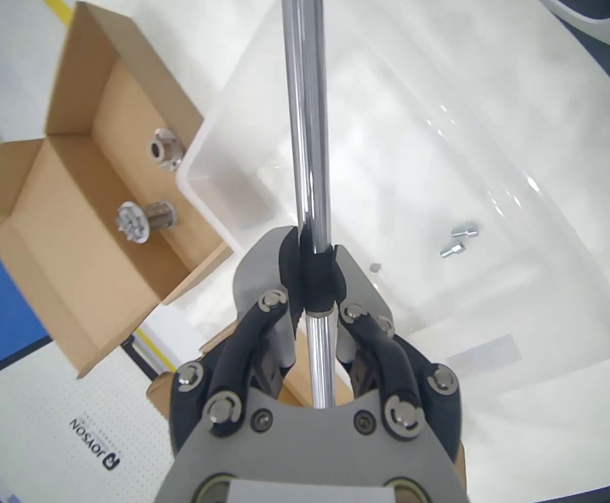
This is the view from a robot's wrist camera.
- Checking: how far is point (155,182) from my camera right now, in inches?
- 13.8 in from the camera.
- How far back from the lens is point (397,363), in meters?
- I'd say 0.074 m.
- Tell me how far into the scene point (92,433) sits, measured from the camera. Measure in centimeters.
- Roughly 125.5 cm from the viewpoint.
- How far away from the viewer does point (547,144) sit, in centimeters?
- I'd say 18.5 cm.
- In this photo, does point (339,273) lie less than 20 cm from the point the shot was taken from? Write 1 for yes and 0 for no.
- 1
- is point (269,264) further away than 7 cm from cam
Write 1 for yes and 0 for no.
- 1
